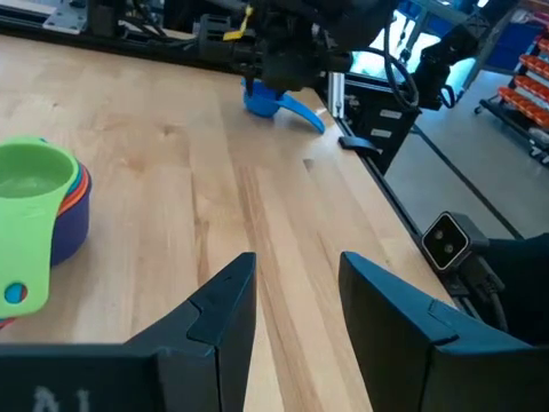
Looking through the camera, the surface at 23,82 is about 0.44 m away.
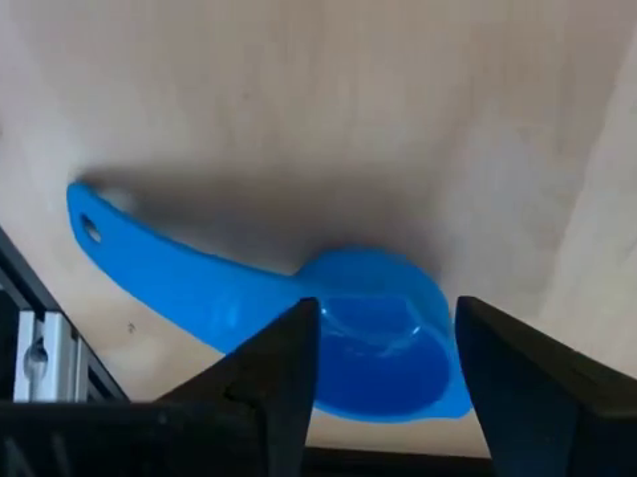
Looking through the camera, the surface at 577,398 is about 0.06 m away.
